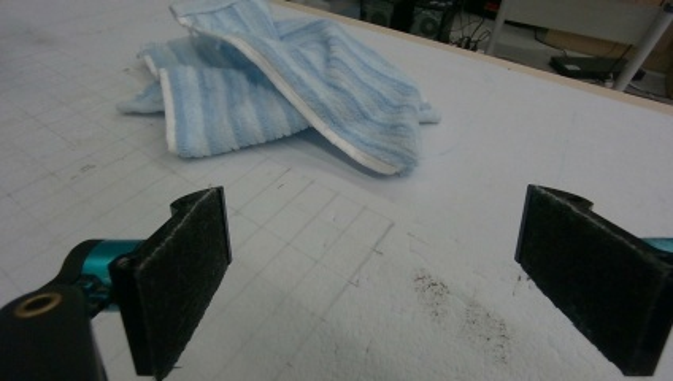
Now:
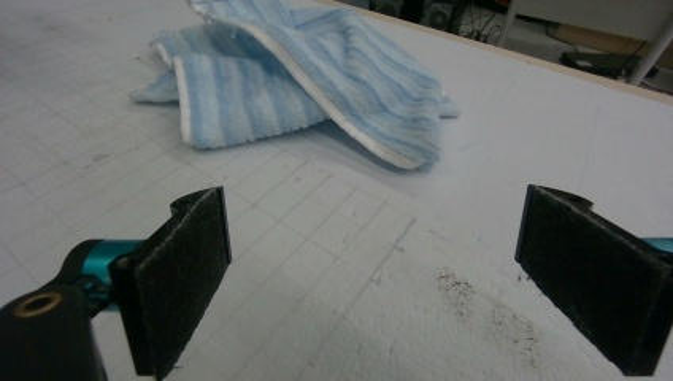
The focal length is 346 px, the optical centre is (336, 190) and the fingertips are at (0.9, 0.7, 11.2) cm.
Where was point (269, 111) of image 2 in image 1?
[252, 120]
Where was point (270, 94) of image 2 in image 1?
[254, 103]
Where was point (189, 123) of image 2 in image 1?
[175, 132]
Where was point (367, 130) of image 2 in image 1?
[348, 137]
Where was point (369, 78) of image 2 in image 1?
[349, 87]
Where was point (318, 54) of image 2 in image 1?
[300, 64]
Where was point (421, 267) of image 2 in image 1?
[398, 269]
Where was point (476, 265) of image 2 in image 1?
[453, 267]
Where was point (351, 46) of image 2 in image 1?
[332, 56]
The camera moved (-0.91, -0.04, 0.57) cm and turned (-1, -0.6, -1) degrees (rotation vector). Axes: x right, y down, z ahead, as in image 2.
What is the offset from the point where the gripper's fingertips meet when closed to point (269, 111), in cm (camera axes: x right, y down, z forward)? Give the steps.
Same point in image 1: (252, 120)
Lens distortion: small
Without the rotation = (252, 120) rotated by (1, 0.6, 1) degrees = (257, 112)
Disparity in x = 257 - 269 = -12 px
Pixels from centre = 257 - 336 = -79 px
Depth = (focal length * move right - pixels from centre * move ahead) / disparity = (346 * (-0.91) - (-79) * 0.57) / (-12) = (-314.86 - (-45.03)) / (-12) = -269.83 / (-12) = 22.5 cm
Right of the camera = (x - centre x) * depth / focal length = (269 - 336) * 22.5 / 346 = -4.4 cm
Down from the camera = (y - centre y) * depth / focal length = (111 - 190) * 22.5 / 346 = -5.1 cm
From the fingertips = (right, down, depth) - fingertips = (-4.4, -5.1, 22.5) - (0.9, 0.7, 11.2) = (-5.3, -5.8, 11.3) cm
Would the fingertips close on that exact spot? no
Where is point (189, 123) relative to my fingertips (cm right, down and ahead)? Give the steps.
Same point in image 1: (175, 132)
Lens distortion: small
Without the rotation = (175, 132) rotated by (1, 0.6, 1) degrees = (180, 123)
Disparity in x = 180 - 189 = -9 px, too small to triangulate
Estimated depth: about 22.5 cm
Right of the camera = (x - centre x) * depth / focal length = (189 - 336) * 22.5 / 346 = -9.6 cm
Down from the camera = (y - centre y) * depth / focal length = (123 - 190) * 22.5 / 346 = -4.4 cm
From the fingertips = (right, down, depth) - fingertips = (-9.6, -4.4, 22.5) - (0.9, 0.7, 11.2) = (-10.5, -5.1, 11.3) cm
Would the fingertips close on that exact spot? no
